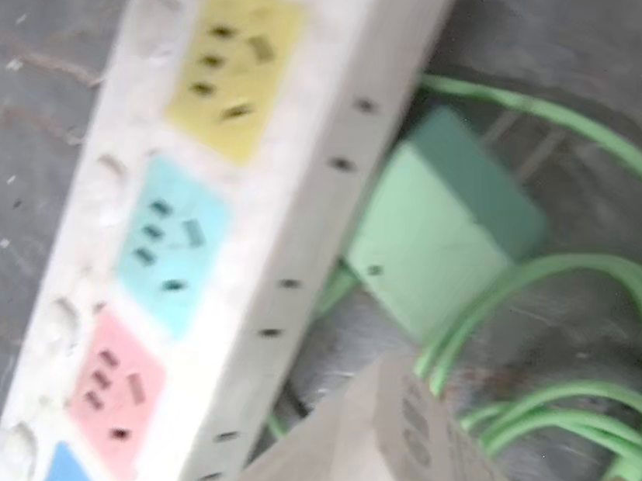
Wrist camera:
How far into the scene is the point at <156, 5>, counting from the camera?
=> 15 cm
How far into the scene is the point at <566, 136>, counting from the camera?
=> 15 cm
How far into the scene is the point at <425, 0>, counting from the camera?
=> 12 cm
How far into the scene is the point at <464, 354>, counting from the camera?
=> 16 cm
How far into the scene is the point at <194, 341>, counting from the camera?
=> 13 cm
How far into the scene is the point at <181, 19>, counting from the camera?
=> 14 cm
